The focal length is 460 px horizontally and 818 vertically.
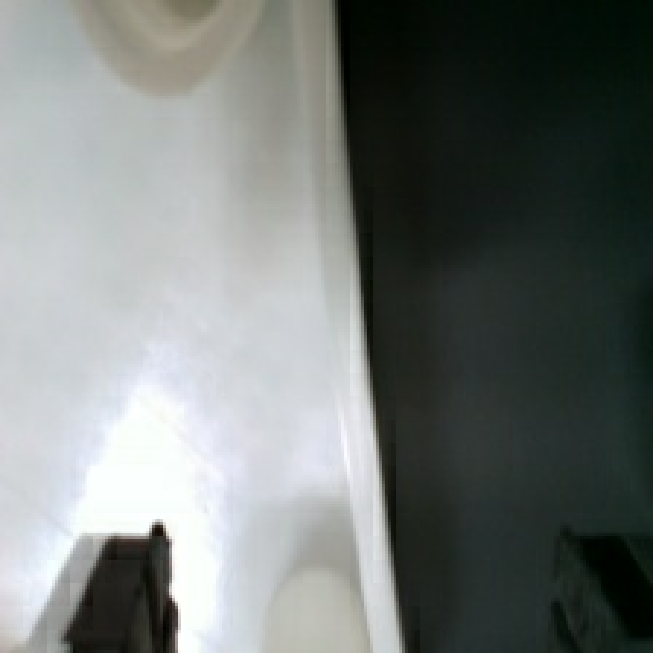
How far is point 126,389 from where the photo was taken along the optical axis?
0.117 metres

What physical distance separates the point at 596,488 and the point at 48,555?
0.502 ft

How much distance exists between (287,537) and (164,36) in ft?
0.257

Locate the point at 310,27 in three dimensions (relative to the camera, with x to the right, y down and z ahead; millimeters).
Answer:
(-4, -35, 97)

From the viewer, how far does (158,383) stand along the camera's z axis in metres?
0.117

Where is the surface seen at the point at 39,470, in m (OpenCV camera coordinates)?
(-0.078, 0.023, 0.124)

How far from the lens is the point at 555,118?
0.338 ft

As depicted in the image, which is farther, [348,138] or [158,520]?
[158,520]

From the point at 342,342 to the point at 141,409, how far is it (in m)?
0.053

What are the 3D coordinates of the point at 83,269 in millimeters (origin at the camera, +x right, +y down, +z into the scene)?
(-59, -7, 109)

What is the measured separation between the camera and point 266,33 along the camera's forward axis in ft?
0.319

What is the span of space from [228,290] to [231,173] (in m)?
0.016

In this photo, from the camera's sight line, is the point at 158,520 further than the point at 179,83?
Yes

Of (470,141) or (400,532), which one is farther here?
(400,532)

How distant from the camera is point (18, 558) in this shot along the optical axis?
0.429 feet

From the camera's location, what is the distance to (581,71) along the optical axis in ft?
0.330

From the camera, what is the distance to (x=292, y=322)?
0.371ft

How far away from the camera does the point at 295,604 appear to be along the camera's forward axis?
0.441 feet

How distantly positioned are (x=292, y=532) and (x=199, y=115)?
67mm

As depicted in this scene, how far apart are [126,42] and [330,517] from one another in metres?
0.082

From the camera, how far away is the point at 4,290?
0.110 metres
